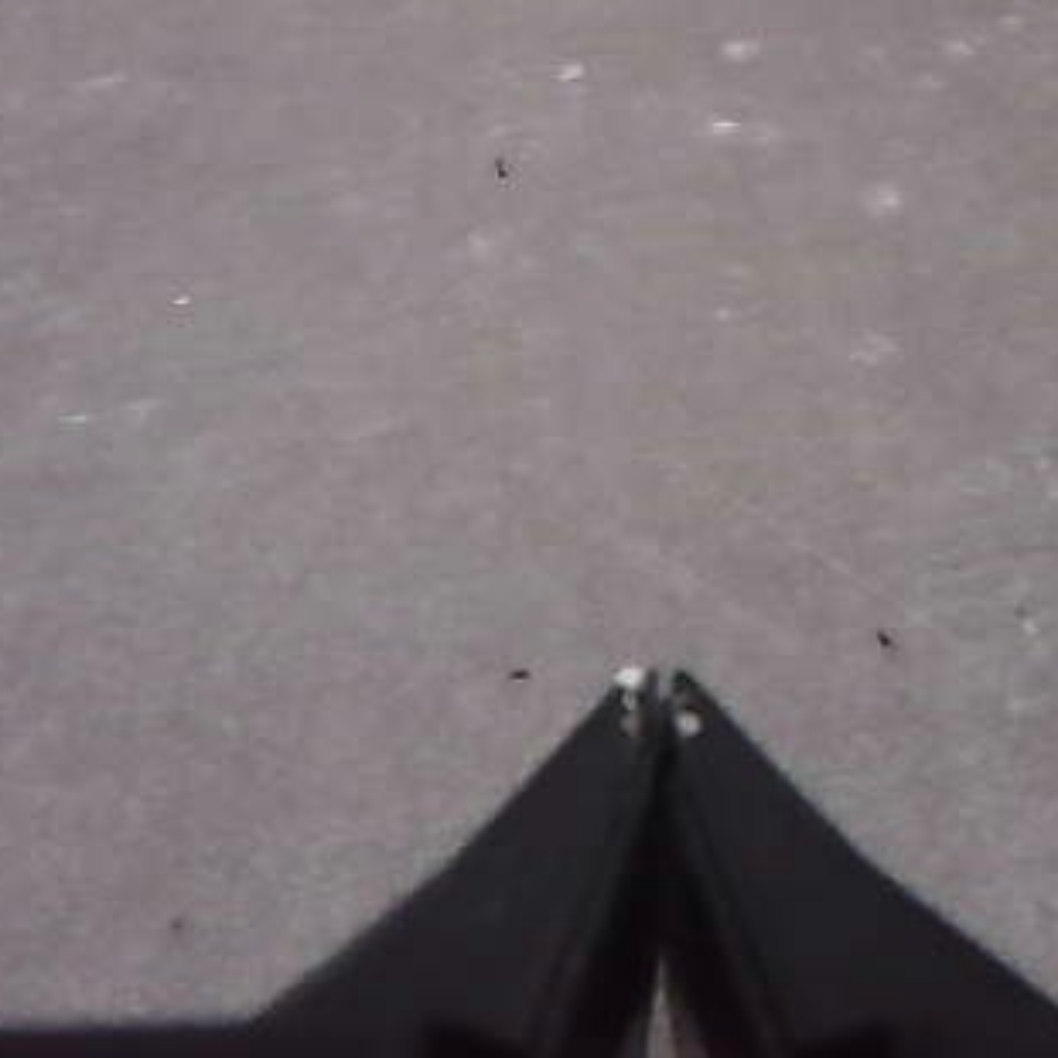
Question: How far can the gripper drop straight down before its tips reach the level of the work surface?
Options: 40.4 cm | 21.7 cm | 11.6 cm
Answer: 11.6 cm

